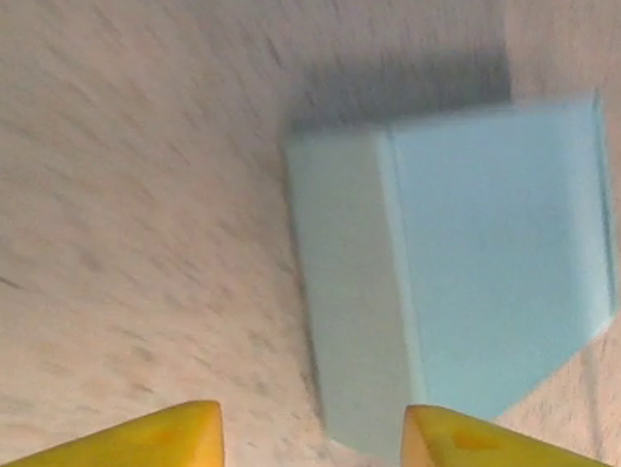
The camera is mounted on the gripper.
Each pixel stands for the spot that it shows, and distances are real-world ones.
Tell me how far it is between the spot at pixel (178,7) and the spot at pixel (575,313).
189mm
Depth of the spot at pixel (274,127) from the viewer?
201mm
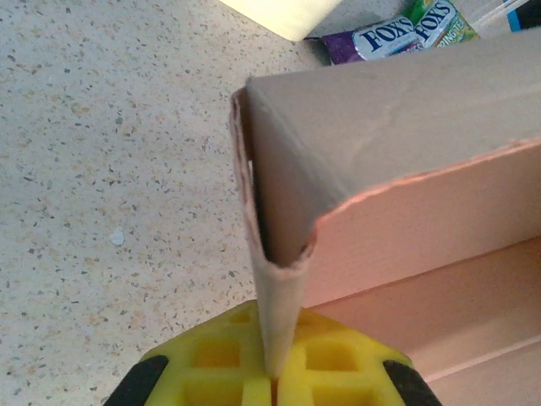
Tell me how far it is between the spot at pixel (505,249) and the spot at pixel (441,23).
344mm
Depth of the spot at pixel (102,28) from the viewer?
207mm
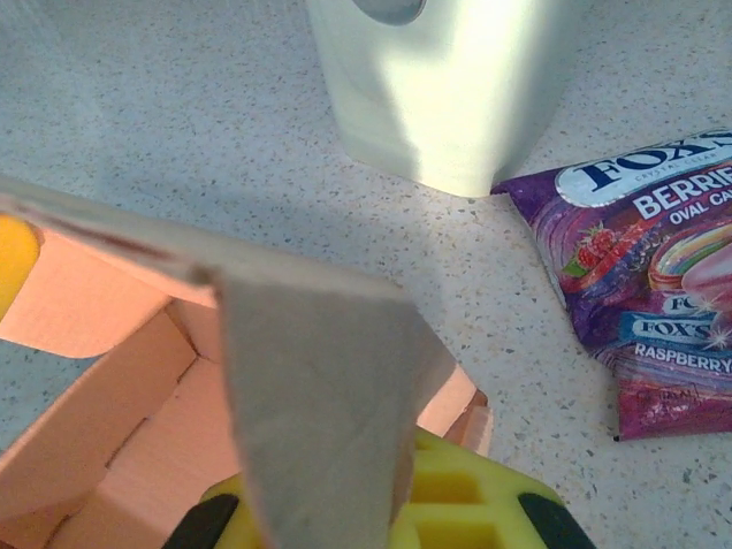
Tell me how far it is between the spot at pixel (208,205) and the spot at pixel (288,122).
90mm
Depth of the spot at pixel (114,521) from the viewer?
182mm
